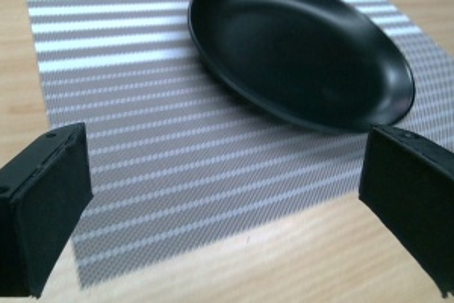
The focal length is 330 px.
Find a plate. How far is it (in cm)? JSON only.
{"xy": [294, 49], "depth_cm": 31.9}
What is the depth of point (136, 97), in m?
0.24
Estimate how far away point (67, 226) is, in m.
0.08
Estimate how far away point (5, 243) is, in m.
0.06
